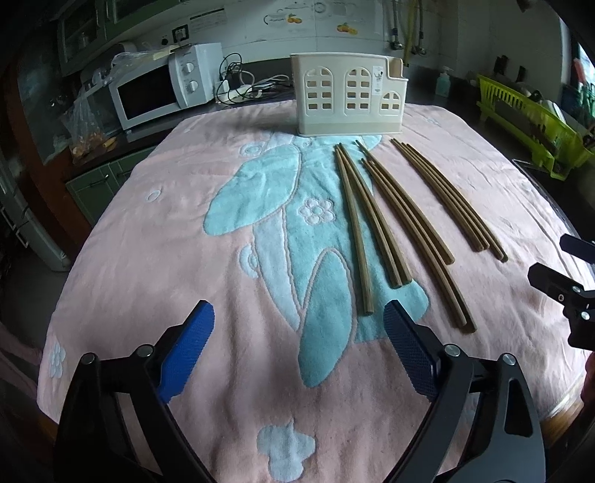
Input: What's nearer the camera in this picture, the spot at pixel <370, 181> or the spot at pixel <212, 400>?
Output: spot at pixel <212, 400>
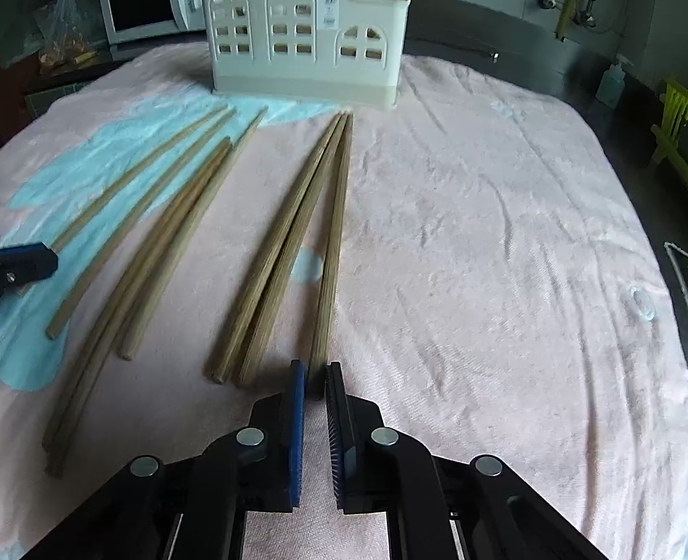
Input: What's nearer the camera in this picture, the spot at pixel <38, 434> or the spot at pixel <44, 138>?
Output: spot at pixel <38, 434>
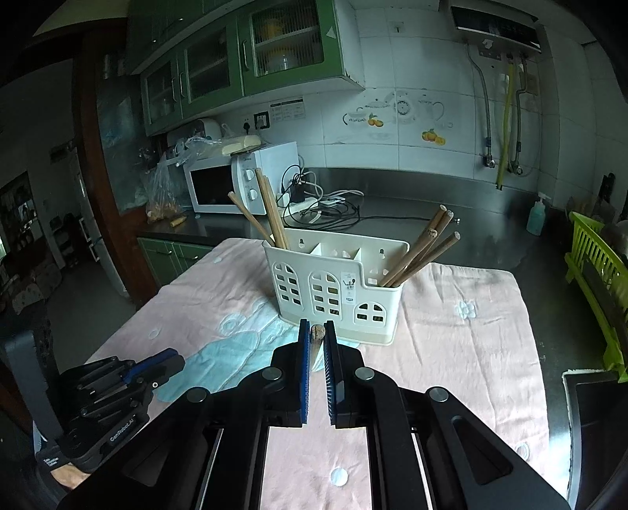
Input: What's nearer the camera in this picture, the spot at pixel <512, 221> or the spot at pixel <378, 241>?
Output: spot at pixel <378, 241>
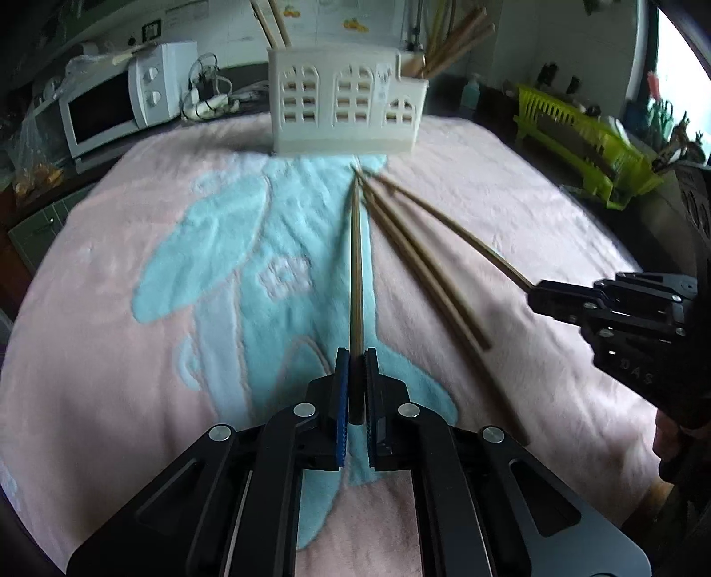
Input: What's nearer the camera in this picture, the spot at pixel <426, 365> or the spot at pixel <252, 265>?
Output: spot at pixel <426, 365>
